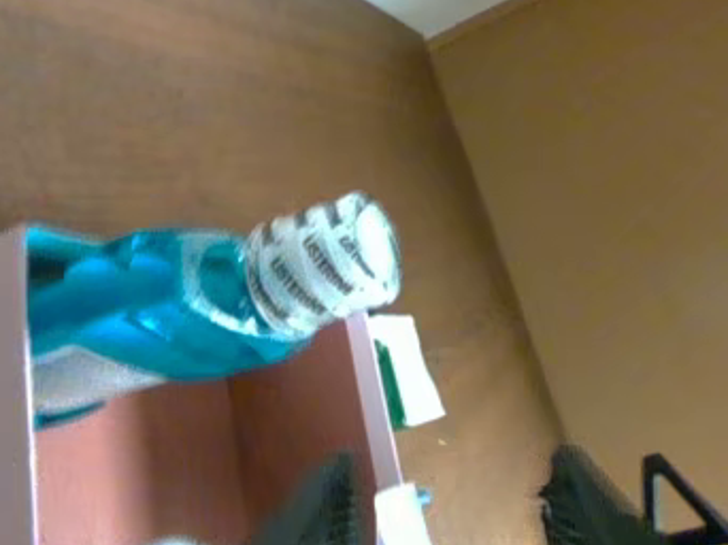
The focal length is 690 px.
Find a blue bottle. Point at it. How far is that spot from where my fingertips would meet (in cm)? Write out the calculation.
Where the fingertips would meet: pixel (449, 482), depth ~ 9.5 cm
Blue bottle: pixel (173, 303), depth ~ 17.2 cm
Ahead = object depth - fingertip depth = 17.2 - 9.5 = 7.7 cm
Right of the fingertips ~ -7.0 cm
Down from the fingertips ~ -1.7 cm
Total distance = sqrt(ahead**2 + right**2 + down**2) = sqrt(7.7**2 + (-7.0)**2 + (-1.7)**2) = 10.5 cm
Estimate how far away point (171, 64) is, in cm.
43.3
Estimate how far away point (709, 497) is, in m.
0.958
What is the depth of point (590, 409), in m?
1.009
